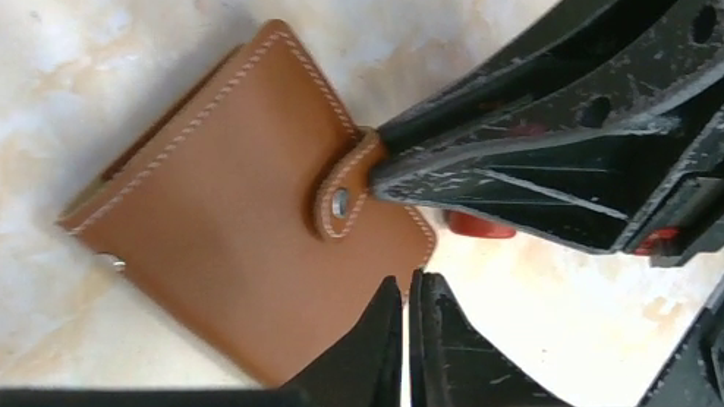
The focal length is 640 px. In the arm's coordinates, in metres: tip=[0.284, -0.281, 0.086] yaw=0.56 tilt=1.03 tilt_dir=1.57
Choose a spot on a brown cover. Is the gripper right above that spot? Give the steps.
Brown cover: pixel (264, 268)
Spot straight below the gripper: (291, 262)
Gap right in the image ~ -0.009 m
Gap up in the image ~ -0.001 m
Image right, in the arm's axes = (cos(yaw), sin(yaw)) = (cos(0.56), sin(0.56)) = (0.847, 0.531)
Image up, in the arm's axes = (-sin(yaw), cos(yaw)) = (-0.531, 0.847)
Move = gap right * image right + gap up * image up = -0.009 * (0.847, 0.531) + (-0.001) * (-0.531, 0.847) = (-0.007, -0.006) m
Goal = tip + move = (0.284, -0.281) + (-0.007, -0.006) = (0.277, -0.287) m
Distance to move = sqrt((-0.007)**2 + (-0.006)**2) = 0.009 m
Lined up (within 0.02 m)? 0.009 < 0.02, so yes
